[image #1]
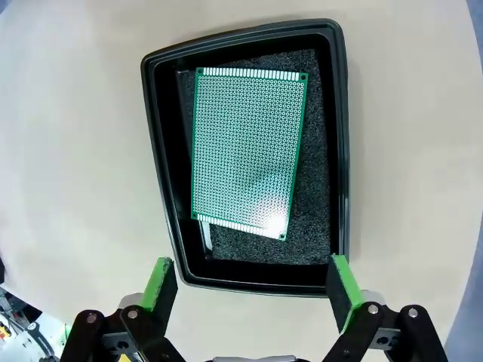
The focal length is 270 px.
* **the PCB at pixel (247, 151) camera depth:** 7.6 inches.
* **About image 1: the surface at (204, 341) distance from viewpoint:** 11.7 inches.
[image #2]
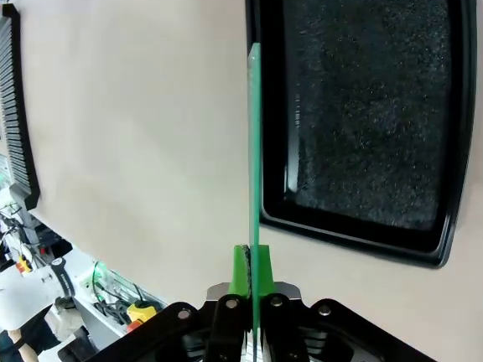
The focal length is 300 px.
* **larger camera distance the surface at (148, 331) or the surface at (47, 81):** The surface at (47, 81).
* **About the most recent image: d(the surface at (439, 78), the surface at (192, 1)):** 8.1 inches.
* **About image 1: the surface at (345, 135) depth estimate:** 6.2 inches.
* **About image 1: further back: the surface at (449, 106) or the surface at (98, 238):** The surface at (98, 238).
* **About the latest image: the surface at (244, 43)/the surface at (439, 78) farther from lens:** The surface at (244, 43).
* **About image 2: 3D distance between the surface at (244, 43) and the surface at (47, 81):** 16.2 inches.
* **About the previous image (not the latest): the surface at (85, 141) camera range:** 10.2 inches.
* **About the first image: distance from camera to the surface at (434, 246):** 7.2 inches.
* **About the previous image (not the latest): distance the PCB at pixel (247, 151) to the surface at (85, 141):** 7.4 inches.
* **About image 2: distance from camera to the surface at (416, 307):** 7.8 inches.
